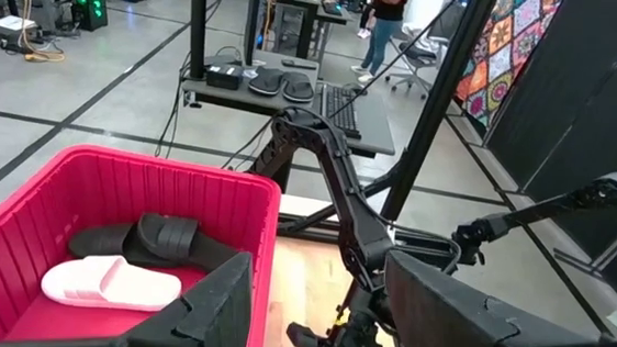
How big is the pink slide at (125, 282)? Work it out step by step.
Actual size ~ 25.2 cm
Opposite edges: (43, 277), (180, 286)
Apparent size = sqrt((180 - 43)**2 + (286 - 277)**2) = 137 px
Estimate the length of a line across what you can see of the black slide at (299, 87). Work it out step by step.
Actual size ~ 10.7 cm
Opposite edges: (284, 87), (312, 87)
Apparent size = 312 - 284 = 28 px
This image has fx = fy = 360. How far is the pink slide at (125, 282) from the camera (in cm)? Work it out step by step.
Distance = focal length * actual size / apparent size = 360 * 25.2 / 137 = 66.2 cm
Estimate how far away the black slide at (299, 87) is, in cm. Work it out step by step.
Distance = focal length * actual size / apparent size = 360 * 10.7 / 28 = 137.6 cm
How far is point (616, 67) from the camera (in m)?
2.364
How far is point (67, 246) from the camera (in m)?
0.731
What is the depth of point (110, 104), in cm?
301.4
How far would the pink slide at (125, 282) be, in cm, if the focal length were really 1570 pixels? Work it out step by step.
Distance = focal length * actual size / apparent size = 1570 * 25.2 / 137 = 288.8 cm
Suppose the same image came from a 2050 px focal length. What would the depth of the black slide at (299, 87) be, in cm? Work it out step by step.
Distance = focal length * actual size / apparent size = 2050 * 10.7 / 28 = 783.4 cm
